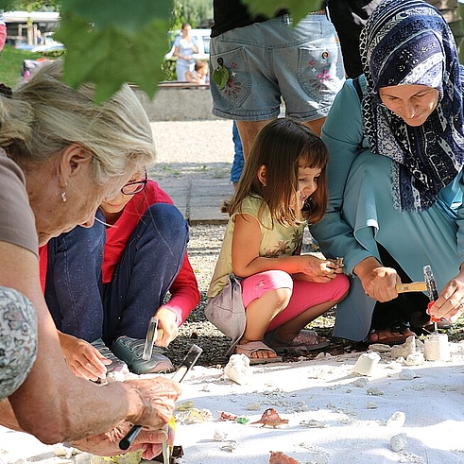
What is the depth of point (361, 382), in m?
2.457
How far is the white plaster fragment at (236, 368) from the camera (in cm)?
252.0
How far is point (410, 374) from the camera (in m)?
2.527
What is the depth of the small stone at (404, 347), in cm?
272.5
